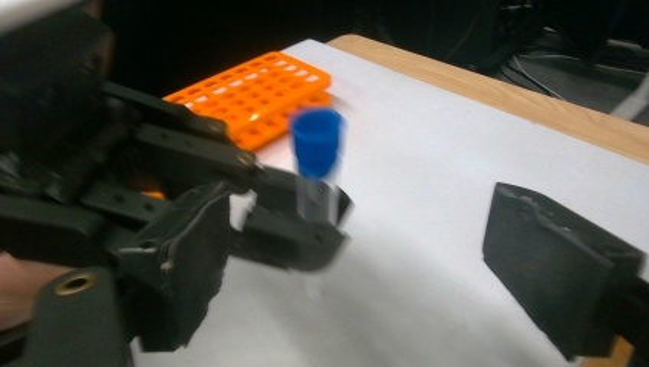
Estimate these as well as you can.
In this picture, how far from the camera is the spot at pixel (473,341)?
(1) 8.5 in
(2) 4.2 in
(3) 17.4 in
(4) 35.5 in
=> 1
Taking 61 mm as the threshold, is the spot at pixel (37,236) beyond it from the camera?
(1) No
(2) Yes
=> 2
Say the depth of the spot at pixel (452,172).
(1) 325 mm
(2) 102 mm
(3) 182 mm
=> 1
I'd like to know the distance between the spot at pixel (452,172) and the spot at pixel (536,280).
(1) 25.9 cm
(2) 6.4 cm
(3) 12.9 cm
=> 1
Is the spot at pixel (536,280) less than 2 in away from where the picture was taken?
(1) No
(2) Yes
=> 1
